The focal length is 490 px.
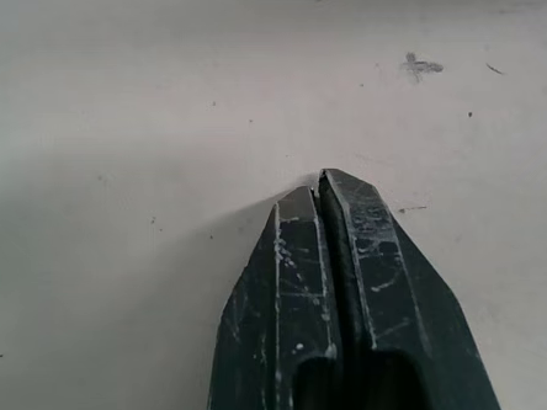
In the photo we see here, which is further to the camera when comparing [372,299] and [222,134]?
[222,134]

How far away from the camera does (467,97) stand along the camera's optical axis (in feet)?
0.356

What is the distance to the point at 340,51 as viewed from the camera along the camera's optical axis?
0.112 meters

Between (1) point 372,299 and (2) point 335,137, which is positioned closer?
(1) point 372,299

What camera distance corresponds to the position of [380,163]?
10.5 cm

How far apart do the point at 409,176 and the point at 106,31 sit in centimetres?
7.9

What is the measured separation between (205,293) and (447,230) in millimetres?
51

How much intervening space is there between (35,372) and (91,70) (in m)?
0.066

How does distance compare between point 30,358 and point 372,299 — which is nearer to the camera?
point 372,299

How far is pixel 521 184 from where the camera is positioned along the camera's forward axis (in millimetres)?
103

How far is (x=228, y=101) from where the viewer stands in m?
0.110

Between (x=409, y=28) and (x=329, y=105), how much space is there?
0.028 meters

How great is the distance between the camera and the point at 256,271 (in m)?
0.071

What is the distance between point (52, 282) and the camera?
0.099 m

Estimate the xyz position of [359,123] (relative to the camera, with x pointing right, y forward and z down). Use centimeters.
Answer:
(1.9, 10.8, -1.8)

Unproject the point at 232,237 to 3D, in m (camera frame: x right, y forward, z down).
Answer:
(-0.008, 0.101, 0.006)

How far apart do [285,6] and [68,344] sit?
3.49 inches

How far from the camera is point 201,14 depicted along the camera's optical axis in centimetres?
11.6

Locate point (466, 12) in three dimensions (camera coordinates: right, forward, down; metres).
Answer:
(0.047, 0.114, -0.047)

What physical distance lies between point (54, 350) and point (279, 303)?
54 mm

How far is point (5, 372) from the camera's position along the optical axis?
94 millimetres
